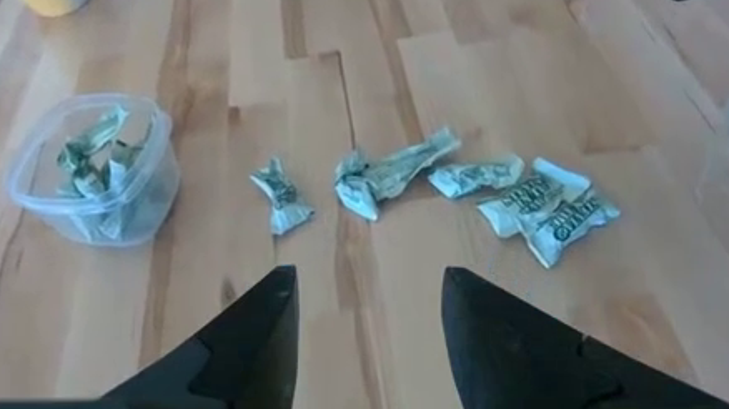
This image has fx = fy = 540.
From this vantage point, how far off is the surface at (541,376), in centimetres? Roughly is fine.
7 centimetres
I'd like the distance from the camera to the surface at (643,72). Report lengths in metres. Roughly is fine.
0.37 metres
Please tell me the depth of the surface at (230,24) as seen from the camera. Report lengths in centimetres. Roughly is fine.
45 centimetres
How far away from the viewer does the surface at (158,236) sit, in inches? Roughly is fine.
13 inches
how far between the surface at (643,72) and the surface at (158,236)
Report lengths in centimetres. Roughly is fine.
33 centimetres
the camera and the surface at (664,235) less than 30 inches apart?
yes
